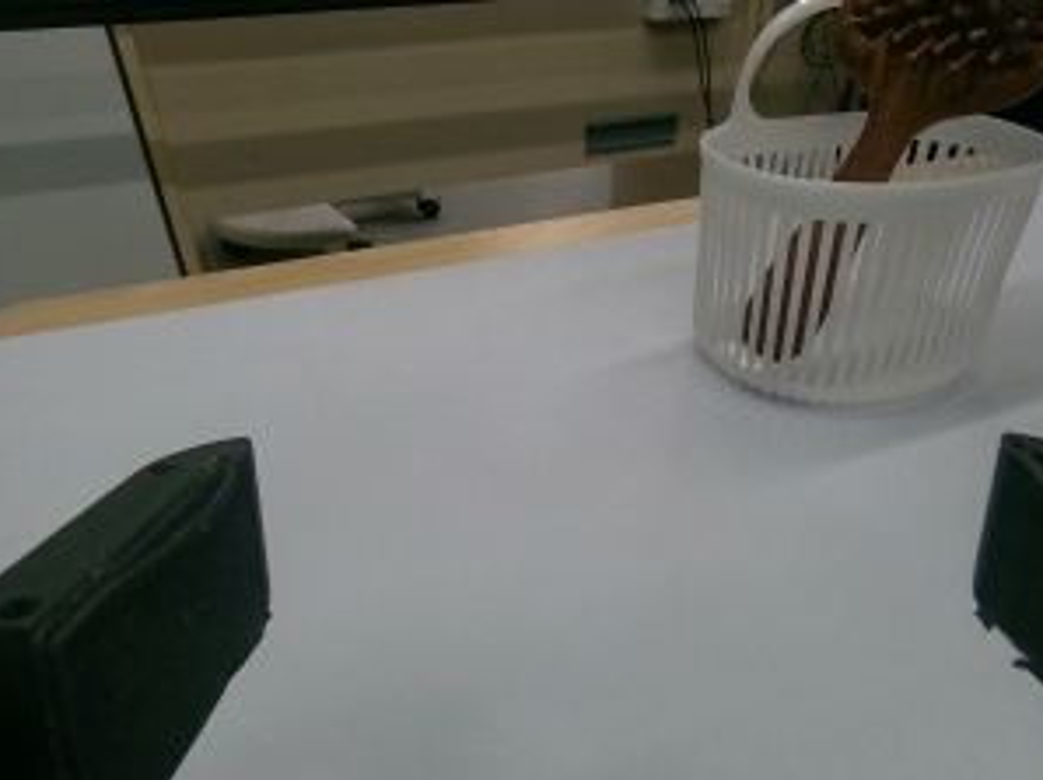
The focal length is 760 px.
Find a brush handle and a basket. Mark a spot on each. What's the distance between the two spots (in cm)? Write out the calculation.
Brush handle: pixel (820, 246), depth ~ 27.2 cm
Basket: pixel (866, 264), depth ~ 27.1 cm
Difference in the image plane ~ 1.8 cm
Depth difference = 27.2 - 27.1 = 0.1 cm
Distance = sqrt(difference in the image plane**2 + depth difference**2) = sqrt(1.8**2 + 0.1**2) = 1.8 cm
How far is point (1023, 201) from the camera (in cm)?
27.4
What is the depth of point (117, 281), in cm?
130.0
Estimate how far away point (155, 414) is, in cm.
31.3
